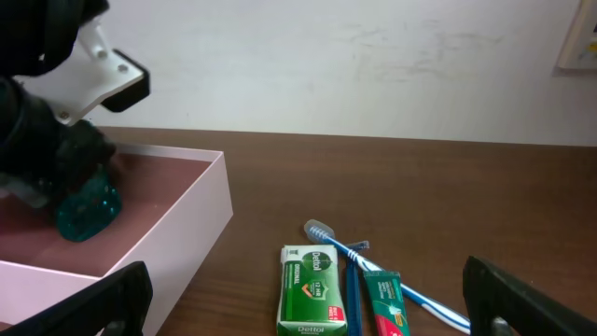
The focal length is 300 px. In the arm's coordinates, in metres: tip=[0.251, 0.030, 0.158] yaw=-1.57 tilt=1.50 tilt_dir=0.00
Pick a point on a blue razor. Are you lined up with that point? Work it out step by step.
Blue razor: at (352, 289)
Where the gripper would land if lowered vertically: below the picture
Offset right in the picture ~ 0.047 m
Offset up in the picture ~ 0.121 m
Picture right, in the arm's axes = (cos(yaw), sin(yaw)) = (cos(-1.57), sin(-1.57)) = (0.001, -1.000)
Picture up, in the arm's axes = (-sin(yaw), cos(yaw)) = (1.000, 0.001)
Move = offset right * picture right + offset up * picture up = 0.047 * (0.001, -1.000) + 0.121 * (1.000, 0.001) = (0.121, -0.047) m
New position = tip + move = (0.251, 0.030) + (0.121, -0.047) = (0.372, -0.017) m
Length of the move = sqrt(0.121**2 + (-0.047)**2) = 0.130 m
Lined up (within 0.02 m)? 0.130 >= 0.02, so no
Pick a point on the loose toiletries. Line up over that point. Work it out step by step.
Loose toiletries: at (303, 280)
Where the gripper would land if lowered vertically: below the picture
Offset right in the picture ~ 0.003 m
Offset up in the picture ~ 0.117 m
Picture right, in the arm's axes = (cos(yaw), sin(yaw)) = (cos(-1.57), sin(-1.57)) = (0.001, -1.000)
Picture up, in the arm's axes = (-sin(yaw), cos(yaw)) = (1.000, 0.001)
Move = offset right * picture right + offset up * picture up = 0.003 * (0.001, -1.000) + 0.117 * (1.000, 0.001) = (0.117, -0.003) m
New position = tip + move = (0.251, 0.030) + (0.117, -0.003) = (0.368, 0.027) m
Length of the move = sqrt(0.117**2 + (-0.003)**2) = 0.117 m
Lined up already (within 0.02 m)? 0.117 >= 0.02, so no
